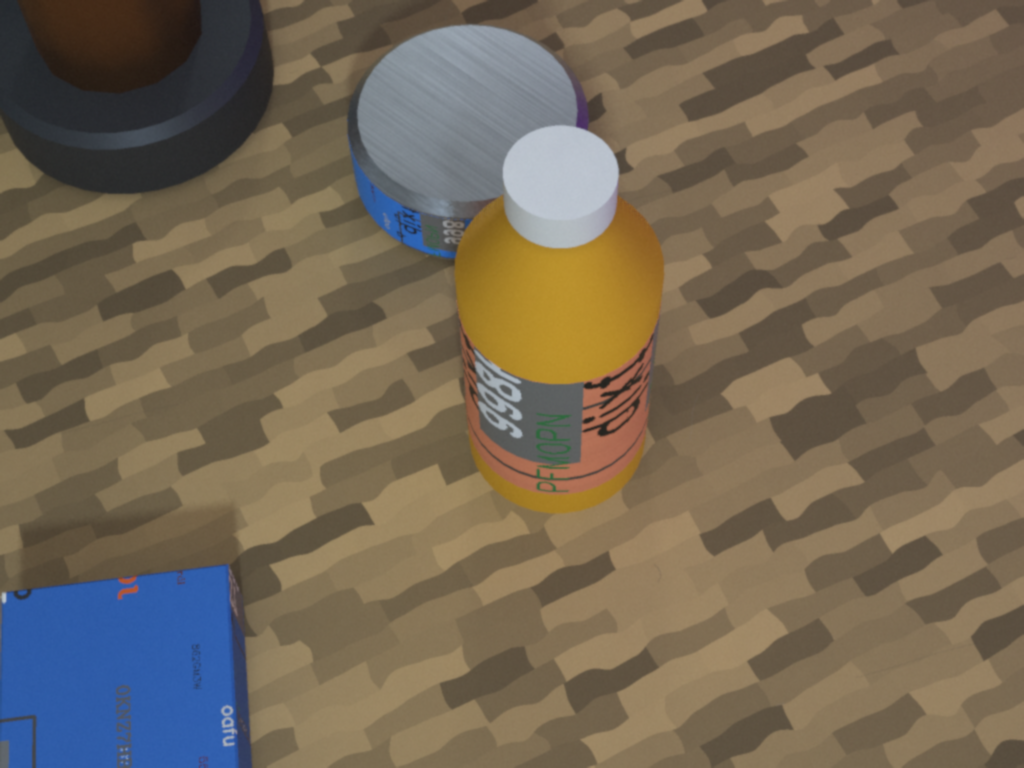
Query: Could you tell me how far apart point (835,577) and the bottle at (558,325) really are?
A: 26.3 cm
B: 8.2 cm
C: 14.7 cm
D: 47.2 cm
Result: C
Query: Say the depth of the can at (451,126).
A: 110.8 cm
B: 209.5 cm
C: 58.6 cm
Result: C
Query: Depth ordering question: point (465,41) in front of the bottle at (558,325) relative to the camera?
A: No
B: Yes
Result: A
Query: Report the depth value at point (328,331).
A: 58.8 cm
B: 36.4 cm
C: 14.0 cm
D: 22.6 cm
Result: A
